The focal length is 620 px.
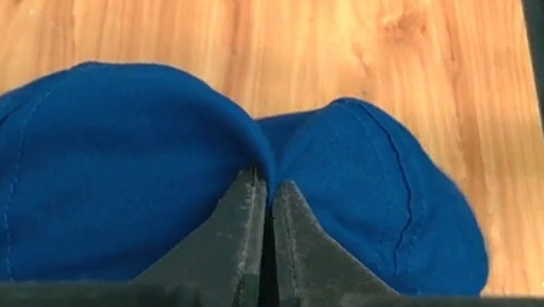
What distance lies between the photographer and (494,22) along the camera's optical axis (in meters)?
0.53

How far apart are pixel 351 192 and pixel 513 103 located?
0.40 metres

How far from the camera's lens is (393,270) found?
0.15m

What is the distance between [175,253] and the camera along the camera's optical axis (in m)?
0.09

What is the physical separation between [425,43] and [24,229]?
0.42 m

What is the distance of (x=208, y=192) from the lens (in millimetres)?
144

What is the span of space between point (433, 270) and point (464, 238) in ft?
0.04

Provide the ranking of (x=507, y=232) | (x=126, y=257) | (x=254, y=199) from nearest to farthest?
1. (x=254, y=199)
2. (x=126, y=257)
3. (x=507, y=232)

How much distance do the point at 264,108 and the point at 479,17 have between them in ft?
0.71

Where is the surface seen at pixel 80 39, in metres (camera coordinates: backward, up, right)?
(-0.448, 0.085, -0.141)

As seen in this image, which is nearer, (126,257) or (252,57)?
(126,257)

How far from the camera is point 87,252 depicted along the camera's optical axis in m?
0.14

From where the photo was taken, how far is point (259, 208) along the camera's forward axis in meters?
0.12

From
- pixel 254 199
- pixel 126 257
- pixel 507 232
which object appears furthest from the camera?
pixel 507 232

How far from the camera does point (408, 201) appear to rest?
6.29 inches

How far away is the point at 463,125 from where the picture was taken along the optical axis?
485 mm

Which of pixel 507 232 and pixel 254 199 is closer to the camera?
pixel 254 199

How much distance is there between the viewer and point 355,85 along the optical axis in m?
0.48

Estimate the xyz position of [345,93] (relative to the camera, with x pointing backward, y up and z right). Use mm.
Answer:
(-475, 47, 57)

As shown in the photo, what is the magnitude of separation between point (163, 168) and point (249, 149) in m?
0.02

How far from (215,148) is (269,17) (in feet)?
1.17

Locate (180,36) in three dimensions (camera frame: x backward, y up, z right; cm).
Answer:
(-46.5, 9.0, -7.0)

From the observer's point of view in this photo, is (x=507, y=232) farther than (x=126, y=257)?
Yes
